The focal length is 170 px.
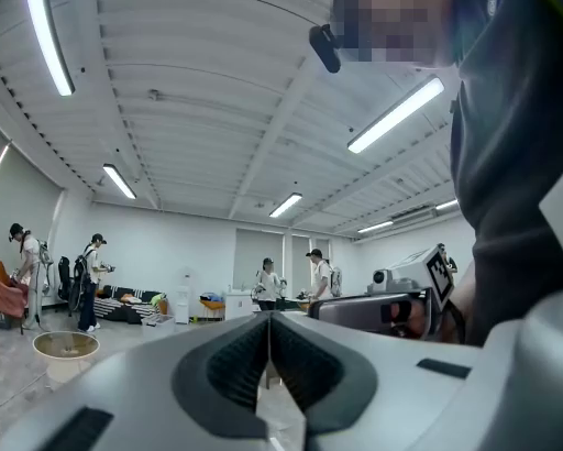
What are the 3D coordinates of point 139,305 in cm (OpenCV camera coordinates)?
(-288.1, 162.1, 246.8)

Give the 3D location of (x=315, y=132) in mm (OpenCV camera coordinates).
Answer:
(427, -1149, 1917)

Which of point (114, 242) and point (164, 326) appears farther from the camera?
point (114, 242)

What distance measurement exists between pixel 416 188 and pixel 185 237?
5387 mm

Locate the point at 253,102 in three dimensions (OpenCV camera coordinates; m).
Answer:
(-0.267, -1.281, 1.502)

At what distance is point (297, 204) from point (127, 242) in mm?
4232

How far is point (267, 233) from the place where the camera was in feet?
15.840

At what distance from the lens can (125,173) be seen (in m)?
2.286

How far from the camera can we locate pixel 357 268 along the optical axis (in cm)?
543.2

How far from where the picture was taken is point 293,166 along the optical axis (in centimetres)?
257.3

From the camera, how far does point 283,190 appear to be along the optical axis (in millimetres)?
3309

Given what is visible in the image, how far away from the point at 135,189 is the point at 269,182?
300.9cm

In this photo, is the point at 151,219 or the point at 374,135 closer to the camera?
the point at 374,135

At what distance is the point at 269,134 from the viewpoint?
1.782 meters

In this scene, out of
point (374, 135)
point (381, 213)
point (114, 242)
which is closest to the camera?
point (374, 135)

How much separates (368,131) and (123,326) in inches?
182.34

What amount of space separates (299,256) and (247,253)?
63.95 inches

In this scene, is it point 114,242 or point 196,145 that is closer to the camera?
point 196,145

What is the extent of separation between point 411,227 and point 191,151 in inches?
212.04

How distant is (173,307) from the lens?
10.256 feet

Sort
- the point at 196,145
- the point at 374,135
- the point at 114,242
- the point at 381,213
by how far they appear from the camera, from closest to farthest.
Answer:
the point at 374,135, the point at 196,145, the point at 114,242, the point at 381,213

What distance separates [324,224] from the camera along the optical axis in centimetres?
526.0

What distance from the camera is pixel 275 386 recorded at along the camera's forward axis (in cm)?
127.0
